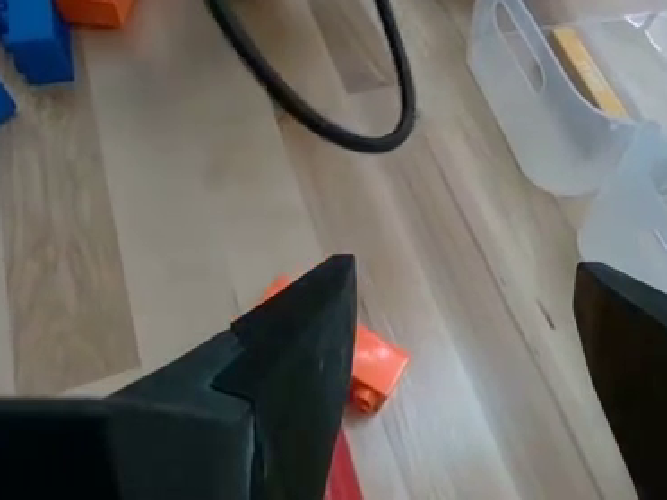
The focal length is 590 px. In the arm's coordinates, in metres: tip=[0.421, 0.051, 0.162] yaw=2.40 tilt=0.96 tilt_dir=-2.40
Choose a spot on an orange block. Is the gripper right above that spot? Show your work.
Orange block: pixel (370, 359)
Going straight down, the gripper lands at: (388, 444)
Error right in the picture ≈ -0.012 m
Error up in the picture ≈ 0.026 m
Picture right, in the arm's axes = (cos(yaw), sin(yaw)) = (cos(2.40), sin(2.40)) = (-0.737, 0.675)
Picture up, in the arm's axes = (-sin(yaw), cos(yaw)) = (-0.675, -0.737)
Move = error right × picture right + error up × picture up = -0.012 × (-0.737, 0.675) + 0.026 × (-0.675, -0.737) = (-0.009, -0.027) m
New position = tip + move = (0.421, 0.051) + (-0.009, -0.027) = (0.412, 0.024) m
Length of the move = √((-0.009)² + (-0.027)²) = 0.028 m
Lined up (within 0.02 m)? 0.028 ≥ 0.02, so no
